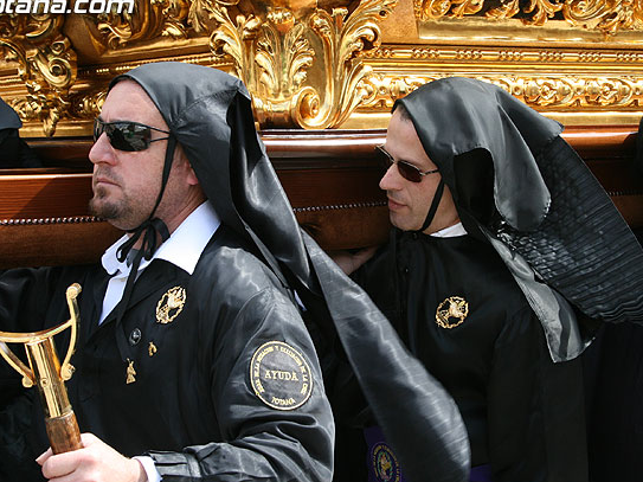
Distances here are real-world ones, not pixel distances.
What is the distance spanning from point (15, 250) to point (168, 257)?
43cm

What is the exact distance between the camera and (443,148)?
2.21 meters

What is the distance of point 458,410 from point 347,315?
1.55ft

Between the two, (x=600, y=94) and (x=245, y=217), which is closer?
(x=245, y=217)

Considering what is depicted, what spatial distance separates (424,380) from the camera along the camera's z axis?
2.06 m

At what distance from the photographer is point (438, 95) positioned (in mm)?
2290

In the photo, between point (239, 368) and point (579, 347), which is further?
point (579, 347)

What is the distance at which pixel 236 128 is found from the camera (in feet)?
6.72

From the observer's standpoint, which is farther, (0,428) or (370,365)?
(0,428)

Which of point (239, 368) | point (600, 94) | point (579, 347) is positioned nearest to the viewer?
point (239, 368)

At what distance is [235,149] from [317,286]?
1.36 ft

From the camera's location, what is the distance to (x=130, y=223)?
2.08m

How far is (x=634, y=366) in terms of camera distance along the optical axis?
2578mm

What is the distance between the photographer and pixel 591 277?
7.60 ft

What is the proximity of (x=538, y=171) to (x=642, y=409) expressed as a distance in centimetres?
89

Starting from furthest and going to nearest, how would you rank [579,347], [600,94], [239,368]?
[600,94] → [579,347] → [239,368]

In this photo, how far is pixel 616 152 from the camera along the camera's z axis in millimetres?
2833

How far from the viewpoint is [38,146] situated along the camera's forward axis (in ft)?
9.75

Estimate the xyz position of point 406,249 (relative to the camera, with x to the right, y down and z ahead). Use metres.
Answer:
(0.27, 0.03, 2.46)

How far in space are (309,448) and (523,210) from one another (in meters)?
1.00

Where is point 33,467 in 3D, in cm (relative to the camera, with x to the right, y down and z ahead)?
(-86, 68, 240)

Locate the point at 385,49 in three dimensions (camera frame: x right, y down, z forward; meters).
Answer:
(0.22, -0.66, 2.74)

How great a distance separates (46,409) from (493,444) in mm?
1328
